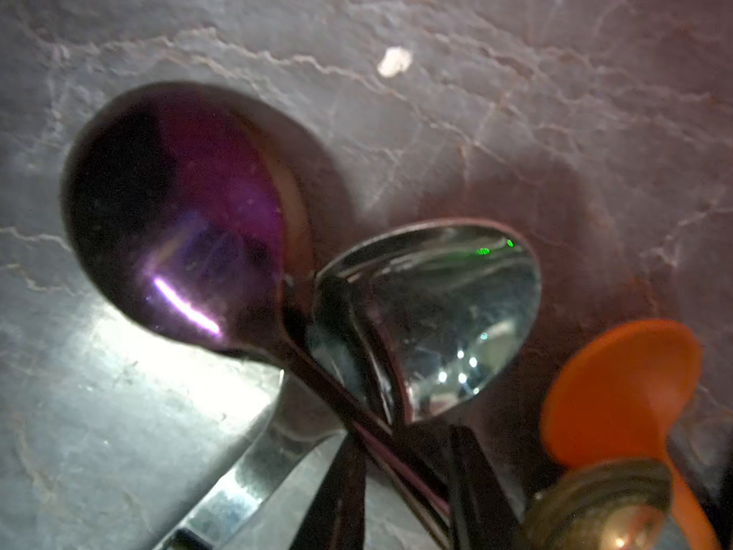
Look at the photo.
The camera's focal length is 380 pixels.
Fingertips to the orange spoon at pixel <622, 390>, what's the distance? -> 5.4 cm
